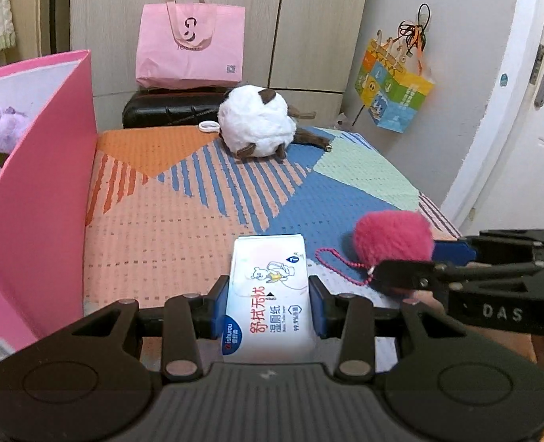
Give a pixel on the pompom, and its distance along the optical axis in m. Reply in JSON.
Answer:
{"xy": [393, 238], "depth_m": 0.185}

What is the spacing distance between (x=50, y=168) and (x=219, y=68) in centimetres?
77.0

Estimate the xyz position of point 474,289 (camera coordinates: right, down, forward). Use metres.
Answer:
(0.094, 0.033, 0.112)

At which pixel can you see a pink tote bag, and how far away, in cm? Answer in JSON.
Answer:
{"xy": [189, 45], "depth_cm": 72.0}

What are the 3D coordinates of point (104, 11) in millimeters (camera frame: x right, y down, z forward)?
(-517, -646, 629)

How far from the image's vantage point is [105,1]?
0.61 metres

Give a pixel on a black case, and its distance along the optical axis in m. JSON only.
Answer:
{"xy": [172, 106], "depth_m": 0.752}

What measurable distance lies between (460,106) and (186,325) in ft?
2.68

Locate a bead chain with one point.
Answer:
[336,263]

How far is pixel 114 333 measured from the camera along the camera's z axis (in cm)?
7.0

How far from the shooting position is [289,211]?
0.25 meters

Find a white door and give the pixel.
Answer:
(533,119)

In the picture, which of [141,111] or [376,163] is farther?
[141,111]

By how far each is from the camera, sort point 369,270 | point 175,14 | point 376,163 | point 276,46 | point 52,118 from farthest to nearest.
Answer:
point 276,46
point 175,14
point 376,163
point 369,270
point 52,118

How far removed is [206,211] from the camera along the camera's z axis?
23.8 centimetres

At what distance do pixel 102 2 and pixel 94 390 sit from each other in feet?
3.36

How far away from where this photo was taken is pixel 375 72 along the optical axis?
2.608 ft

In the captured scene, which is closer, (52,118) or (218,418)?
(218,418)

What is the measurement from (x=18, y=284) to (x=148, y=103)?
2.627ft

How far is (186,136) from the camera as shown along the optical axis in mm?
334

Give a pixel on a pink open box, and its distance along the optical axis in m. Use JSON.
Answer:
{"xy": [32, 190], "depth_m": 0.096}

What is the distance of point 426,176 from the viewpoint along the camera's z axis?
0.79 metres

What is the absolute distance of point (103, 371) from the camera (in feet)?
0.17
